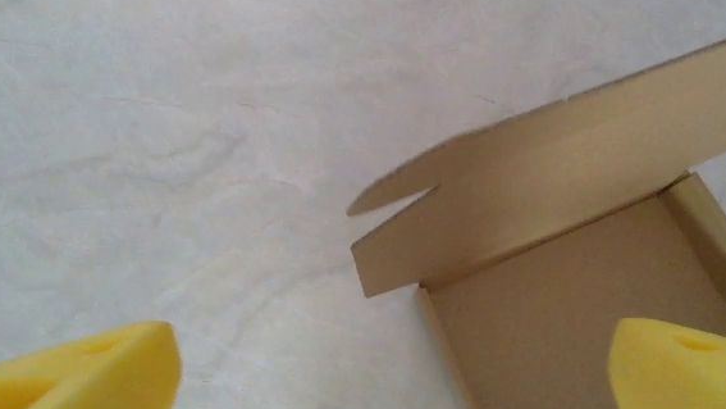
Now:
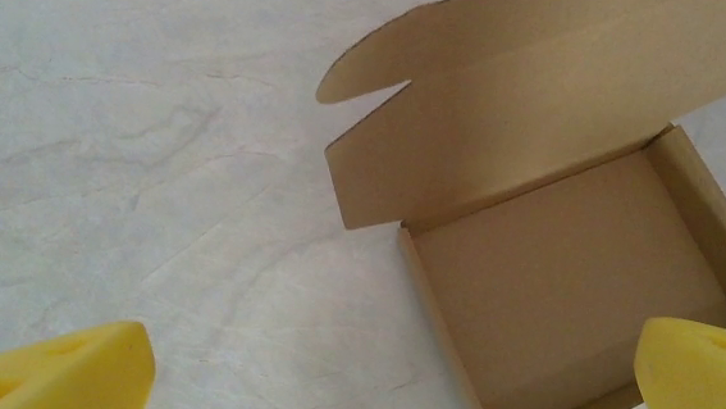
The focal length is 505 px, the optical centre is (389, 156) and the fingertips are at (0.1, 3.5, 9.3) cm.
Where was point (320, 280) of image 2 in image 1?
[328, 311]
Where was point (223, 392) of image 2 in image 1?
out of view
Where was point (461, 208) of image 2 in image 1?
[479, 264]
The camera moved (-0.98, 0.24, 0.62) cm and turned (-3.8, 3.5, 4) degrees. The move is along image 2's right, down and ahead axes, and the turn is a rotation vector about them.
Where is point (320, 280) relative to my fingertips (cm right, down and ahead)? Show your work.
Match in image 1: (328, 311)
Lens distortion: small, but there's too little parallax to triangulate reliably
Depth by eye ≈ 33.1 cm
Right of the camera = (x − centre x) × depth / focal length = (320 − 389) × 33.1 / 505 = -4.5 cm
Down from the camera = (y − centre y) × depth / focal length = (280 − 156) × 33.1 / 505 = 8.1 cm
From the fingertips = (right, down, depth) − fingertips = (-4.5, 8.1, 33.1) − (0.1, 3.5, 9.3) = (-4.6, 4.6, 23.8) cm
Would closing now pinch that exact spot? no
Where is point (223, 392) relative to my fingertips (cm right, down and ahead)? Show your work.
Match in image 1: out of view, so can't triangulate
Depth by eye ≈ 30.7 cm
Right of the camera ≈ -10.2 cm
Down from the camera ≈ 14.5 cm
From the fingertips = (right, down, depth) − fingertips = (-10.2, 14.5, 30.7) − (0.1, 3.5, 9.3) = (-10.3, 11.0, 21.4) cm
Would closing now pinch that exact spot? no
